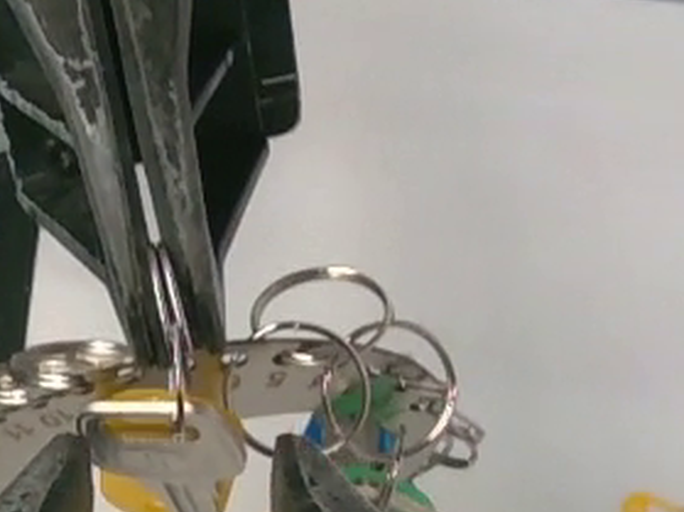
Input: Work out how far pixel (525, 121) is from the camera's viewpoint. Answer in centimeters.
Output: That's 71.1 centimeters.
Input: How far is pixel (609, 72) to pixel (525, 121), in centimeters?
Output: ~8.4 centimeters
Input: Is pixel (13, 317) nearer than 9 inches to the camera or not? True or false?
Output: false
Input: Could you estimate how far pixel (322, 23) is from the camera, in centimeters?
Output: It's 73.0 centimeters away.
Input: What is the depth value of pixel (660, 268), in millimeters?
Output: 658 millimeters, roughly.
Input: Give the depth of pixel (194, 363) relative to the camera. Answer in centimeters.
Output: 15.2 centimeters, roughly.
